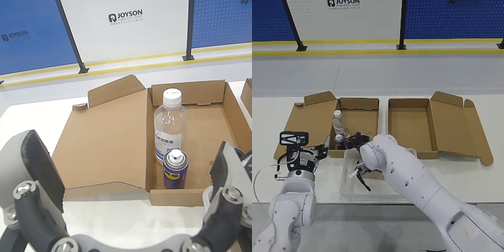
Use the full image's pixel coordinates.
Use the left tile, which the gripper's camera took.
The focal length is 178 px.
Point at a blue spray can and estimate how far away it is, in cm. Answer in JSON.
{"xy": [176, 170], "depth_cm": 30.0}
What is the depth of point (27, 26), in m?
2.185
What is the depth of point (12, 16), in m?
2.095
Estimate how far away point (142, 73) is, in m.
2.222
